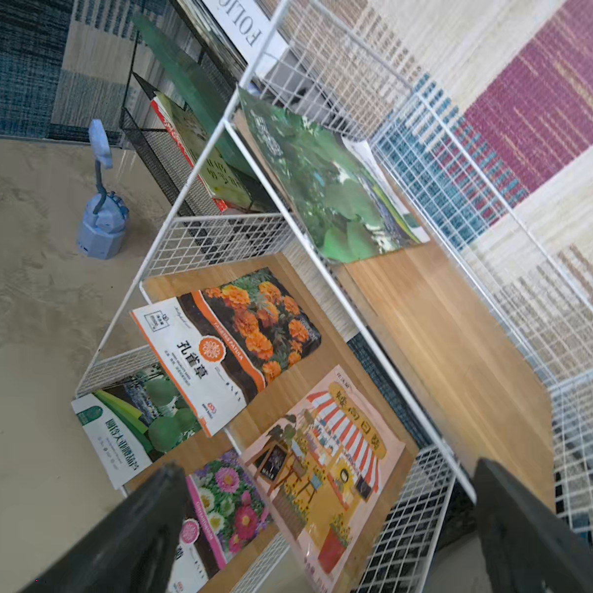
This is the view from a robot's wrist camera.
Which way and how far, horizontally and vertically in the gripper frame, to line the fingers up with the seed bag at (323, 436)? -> left 0.3 in / down 6.7 in
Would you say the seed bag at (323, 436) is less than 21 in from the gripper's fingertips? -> yes
